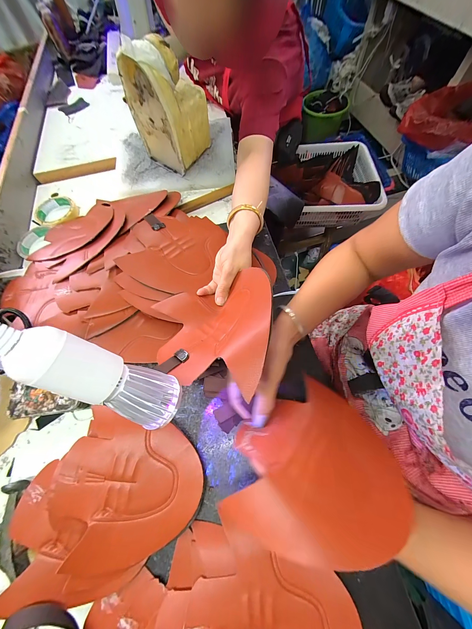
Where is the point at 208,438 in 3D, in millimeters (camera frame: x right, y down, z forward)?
(-39, 177, 334)

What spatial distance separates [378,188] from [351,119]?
1.509m

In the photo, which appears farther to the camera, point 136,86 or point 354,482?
point 136,86

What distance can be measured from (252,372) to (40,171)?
0.792 m

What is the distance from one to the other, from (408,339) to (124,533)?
0.395 meters

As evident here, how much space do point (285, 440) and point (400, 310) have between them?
0.646 feet

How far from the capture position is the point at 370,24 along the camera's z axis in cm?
158.3

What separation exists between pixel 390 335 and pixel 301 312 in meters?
0.103

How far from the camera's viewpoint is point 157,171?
0.574m

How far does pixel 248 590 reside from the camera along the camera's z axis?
0.259 metres

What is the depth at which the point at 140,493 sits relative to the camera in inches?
11.66

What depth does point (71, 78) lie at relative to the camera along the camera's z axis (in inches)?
32.60

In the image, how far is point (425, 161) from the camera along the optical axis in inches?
43.81

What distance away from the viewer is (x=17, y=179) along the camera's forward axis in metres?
0.576

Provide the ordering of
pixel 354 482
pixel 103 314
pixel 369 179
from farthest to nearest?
pixel 369 179, pixel 103 314, pixel 354 482

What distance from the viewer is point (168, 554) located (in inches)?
11.28

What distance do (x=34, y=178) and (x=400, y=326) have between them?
87.9 centimetres

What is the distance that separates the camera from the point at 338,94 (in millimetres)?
1609

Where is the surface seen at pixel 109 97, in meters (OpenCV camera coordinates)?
(-0.395, -0.679, 0.737)

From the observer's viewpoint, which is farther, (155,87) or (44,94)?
(44,94)

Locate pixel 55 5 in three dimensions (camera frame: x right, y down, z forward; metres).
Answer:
(-0.689, -1.177, 0.895)

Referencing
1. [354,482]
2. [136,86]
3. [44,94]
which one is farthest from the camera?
[44,94]

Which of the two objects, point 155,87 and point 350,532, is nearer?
point 350,532
